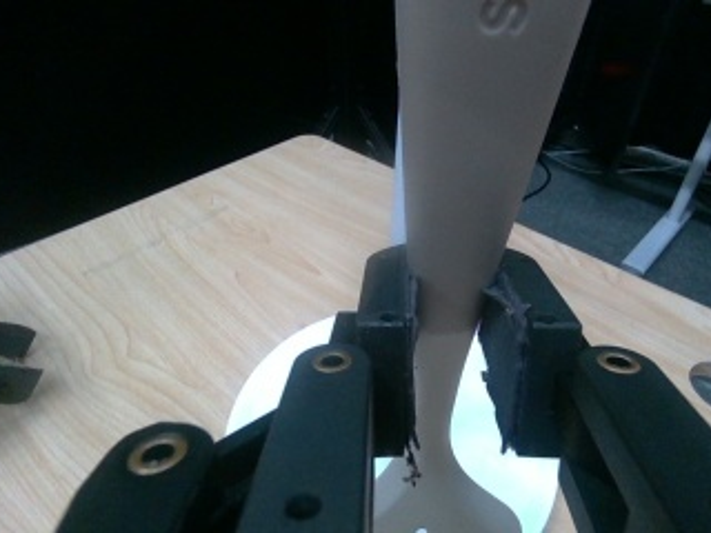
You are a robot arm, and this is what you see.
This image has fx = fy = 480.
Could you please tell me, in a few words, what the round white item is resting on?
The light wooden table.
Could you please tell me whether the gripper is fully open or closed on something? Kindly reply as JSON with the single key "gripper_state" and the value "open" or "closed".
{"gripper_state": "closed"}
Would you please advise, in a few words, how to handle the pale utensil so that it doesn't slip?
Hold its handle firmly and move slowly.
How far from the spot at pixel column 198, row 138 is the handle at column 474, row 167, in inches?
About 58.4 inches
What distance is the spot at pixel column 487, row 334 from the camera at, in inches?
About 3.6 inches
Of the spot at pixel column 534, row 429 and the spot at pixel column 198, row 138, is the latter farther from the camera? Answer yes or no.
Yes
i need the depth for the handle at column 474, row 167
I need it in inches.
About 2.7 inches
